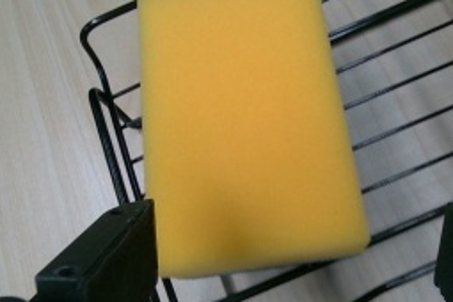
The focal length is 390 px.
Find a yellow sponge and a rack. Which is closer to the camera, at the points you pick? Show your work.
Yellow sponge: pixel (253, 182), depth: about 12.1 cm
Rack: pixel (436, 143), depth: about 18.4 cm
Compare the depths: 12.1 < 18.4
Answer: yellow sponge
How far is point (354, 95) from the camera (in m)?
0.20
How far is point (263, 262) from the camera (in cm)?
11.6
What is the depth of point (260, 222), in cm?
11.8
